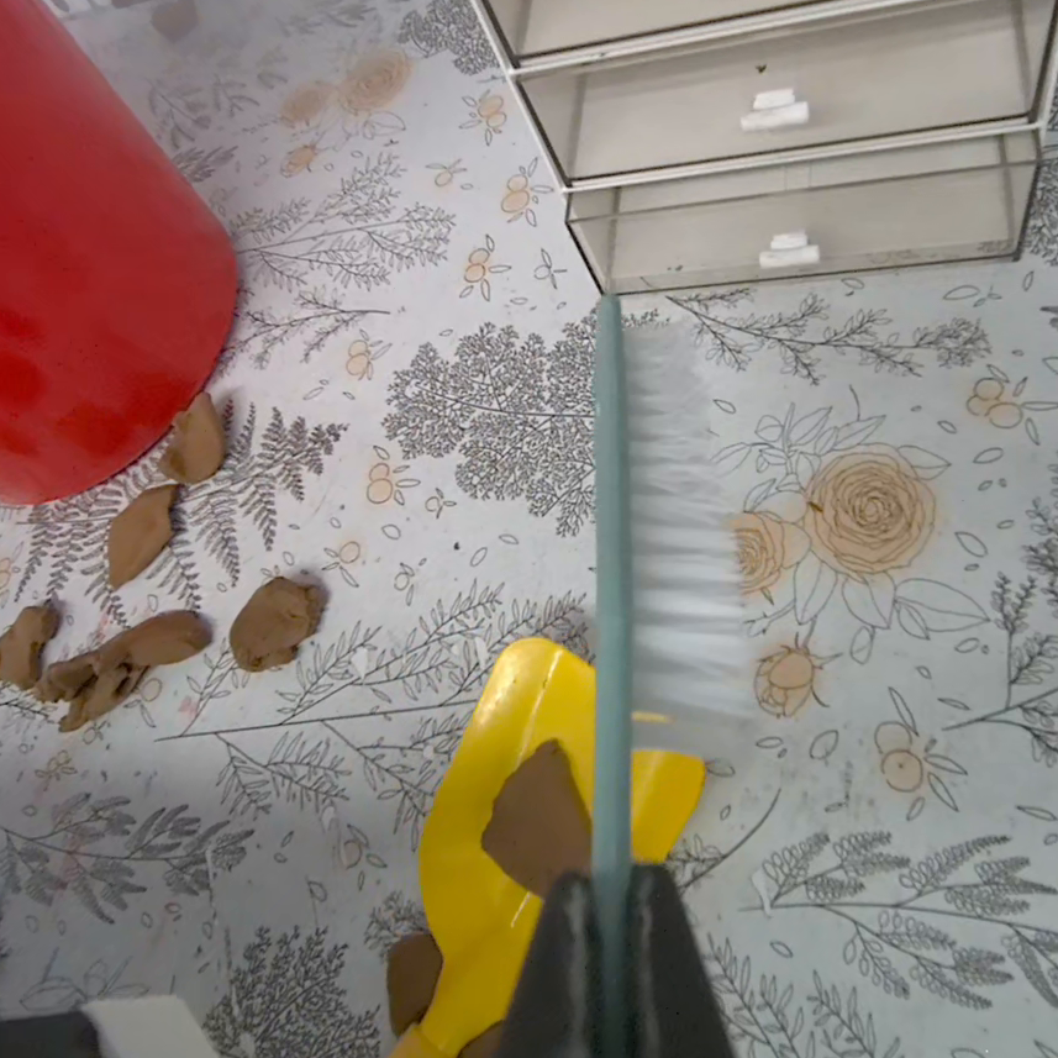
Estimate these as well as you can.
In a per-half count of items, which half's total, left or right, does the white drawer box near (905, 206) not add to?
Left.
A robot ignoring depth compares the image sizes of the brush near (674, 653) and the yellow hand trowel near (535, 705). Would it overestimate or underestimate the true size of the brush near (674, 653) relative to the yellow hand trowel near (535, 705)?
Overestimate.
